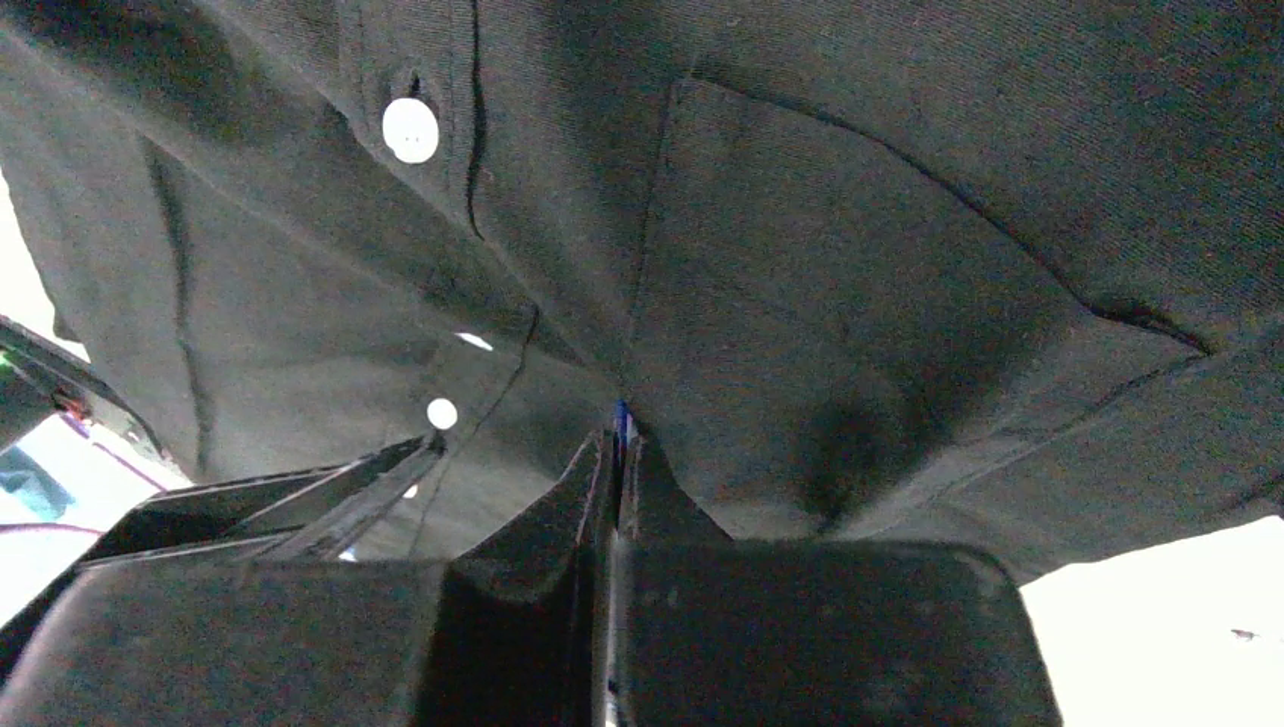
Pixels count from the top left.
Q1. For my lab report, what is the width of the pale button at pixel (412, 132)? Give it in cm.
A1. Close to 1.2 cm.

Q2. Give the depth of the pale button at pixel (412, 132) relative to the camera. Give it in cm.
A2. Maybe 13.8 cm.

